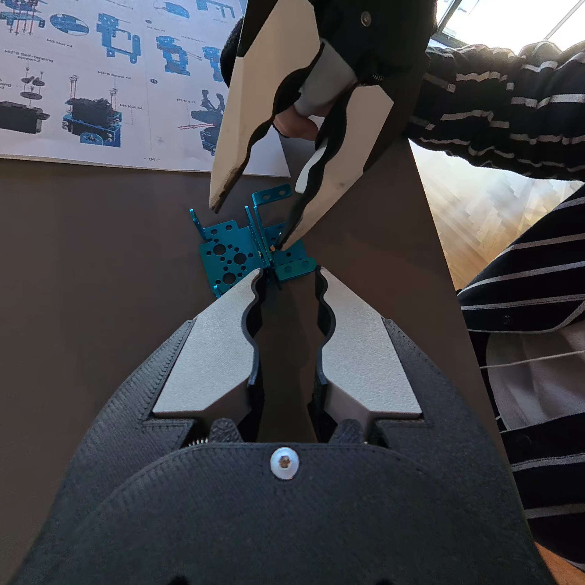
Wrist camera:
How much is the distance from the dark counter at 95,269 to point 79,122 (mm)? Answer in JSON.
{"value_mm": 112}
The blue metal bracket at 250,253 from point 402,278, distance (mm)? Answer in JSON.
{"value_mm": 127}
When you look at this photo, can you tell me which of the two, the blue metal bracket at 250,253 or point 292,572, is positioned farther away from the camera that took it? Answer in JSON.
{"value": "blue metal bracket at 250,253"}
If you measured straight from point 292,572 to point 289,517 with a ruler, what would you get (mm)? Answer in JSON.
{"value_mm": 6}
